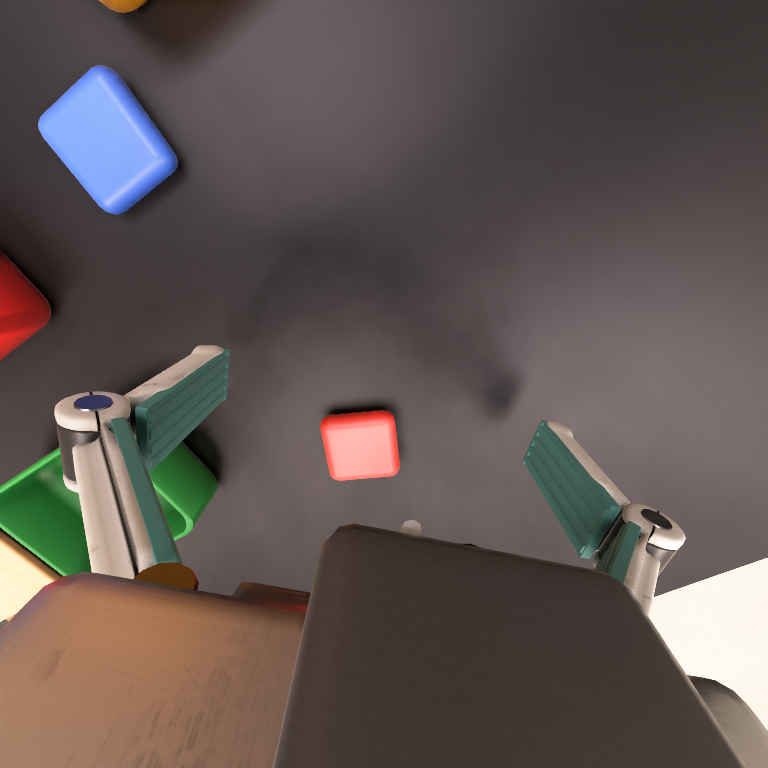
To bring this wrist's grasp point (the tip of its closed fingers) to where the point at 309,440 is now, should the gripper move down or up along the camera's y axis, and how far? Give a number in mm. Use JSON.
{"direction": "down", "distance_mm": 21}

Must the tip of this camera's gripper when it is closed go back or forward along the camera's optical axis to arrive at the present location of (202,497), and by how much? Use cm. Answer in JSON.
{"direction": "forward", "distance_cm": 2.6}

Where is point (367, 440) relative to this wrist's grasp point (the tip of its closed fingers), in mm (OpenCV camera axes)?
(-9, 18, 21)

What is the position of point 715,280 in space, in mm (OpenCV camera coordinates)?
(154, -48, 171)

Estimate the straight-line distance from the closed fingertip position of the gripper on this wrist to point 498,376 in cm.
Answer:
6.4

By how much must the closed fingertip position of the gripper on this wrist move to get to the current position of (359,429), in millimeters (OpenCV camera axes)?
(-13, 12, 18)

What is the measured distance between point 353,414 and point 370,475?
0.119 ft

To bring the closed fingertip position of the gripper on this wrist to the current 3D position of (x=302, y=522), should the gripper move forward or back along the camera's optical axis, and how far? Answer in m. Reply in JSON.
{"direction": "forward", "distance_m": 0.059}

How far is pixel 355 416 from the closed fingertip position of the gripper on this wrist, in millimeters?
26

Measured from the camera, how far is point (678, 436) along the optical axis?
204 millimetres

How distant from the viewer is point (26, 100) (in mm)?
147

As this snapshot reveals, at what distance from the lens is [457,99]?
146mm

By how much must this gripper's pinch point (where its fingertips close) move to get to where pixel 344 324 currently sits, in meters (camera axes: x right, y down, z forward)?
(-0.020, -0.040, 0.009)

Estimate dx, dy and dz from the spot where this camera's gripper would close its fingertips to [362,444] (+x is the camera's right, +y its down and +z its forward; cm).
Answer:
(-1.2, 2.1, 2.2)

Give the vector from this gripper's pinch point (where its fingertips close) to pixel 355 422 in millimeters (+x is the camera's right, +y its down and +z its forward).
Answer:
(-15, 9, 18)

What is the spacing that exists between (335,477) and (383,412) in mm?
47

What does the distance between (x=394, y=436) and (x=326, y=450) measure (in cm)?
3.7

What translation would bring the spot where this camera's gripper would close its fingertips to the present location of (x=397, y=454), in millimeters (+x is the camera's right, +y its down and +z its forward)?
(7, 27, 28)

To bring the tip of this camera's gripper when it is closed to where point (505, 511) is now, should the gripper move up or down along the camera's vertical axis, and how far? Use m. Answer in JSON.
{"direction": "down", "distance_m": 0.067}

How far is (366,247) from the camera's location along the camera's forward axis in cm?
16.7
